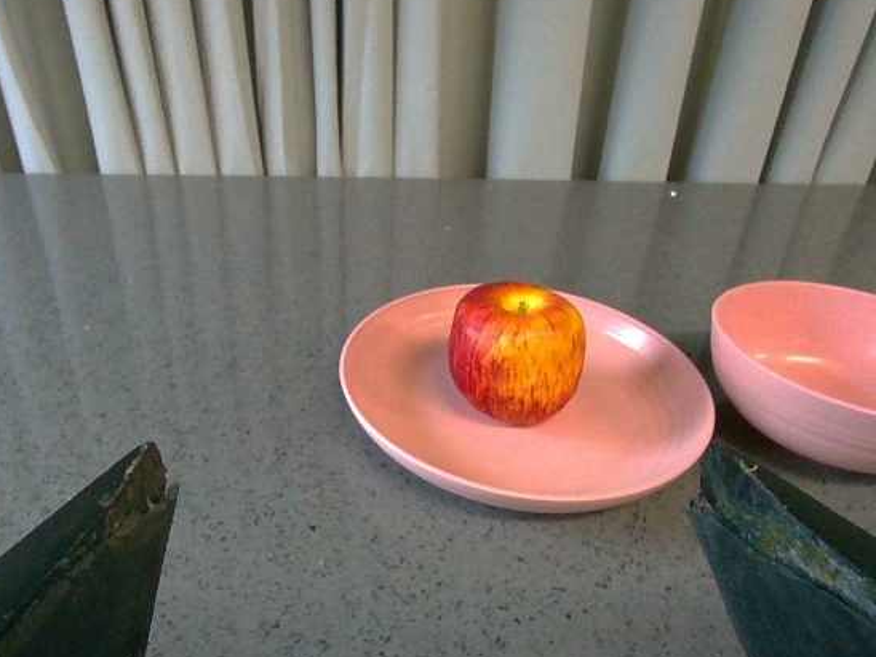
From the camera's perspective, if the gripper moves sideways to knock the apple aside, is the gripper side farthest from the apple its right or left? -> Left.
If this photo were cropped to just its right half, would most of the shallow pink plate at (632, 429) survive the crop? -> Yes.
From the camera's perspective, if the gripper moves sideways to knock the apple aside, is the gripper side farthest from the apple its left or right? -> Left.
